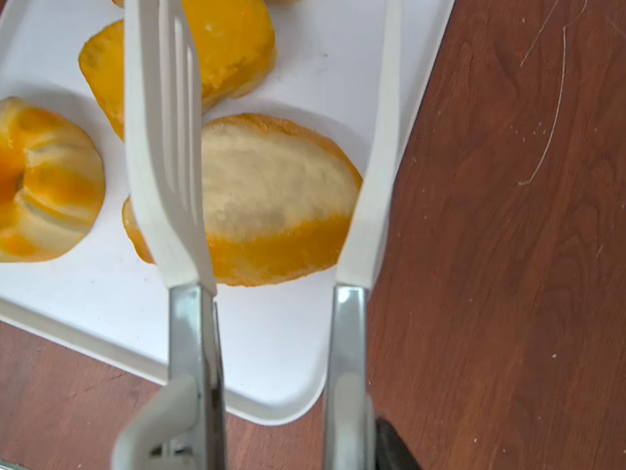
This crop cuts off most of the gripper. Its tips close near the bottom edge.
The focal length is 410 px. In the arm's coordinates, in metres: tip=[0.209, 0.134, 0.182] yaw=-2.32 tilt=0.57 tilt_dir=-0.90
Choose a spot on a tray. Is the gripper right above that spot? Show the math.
Tray: pixel (86, 300)
Where the gripper would land: (282, 447)
Gap right in the picture ≈ -0.107 m
Gap up in the picture ≈ 0.015 m
Picture right, in the arm's axes = (cos(yaw), sin(yaw)) = (cos(-2.32), sin(-2.32)) = (-0.681, -0.732)
Picture up, in the arm's axes = (-sin(yaw), cos(yaw)) = (0.732, -0.681)
Move = gap right × picture right + gap up × picture up = -0.107 × (-0.681, -0.732) + 0.015 × (0.732, -0.681) = (0.084, 0.068) m
New position = tip + move = (0.209, 0.134) + (0.084, 0.068) = (0.293, 0.202) m
Distance to move = √(0.084² + 0.068²) = 0.108 m
Lined up (within 0.02 m)? 0.108 ≥ 0.02, so no
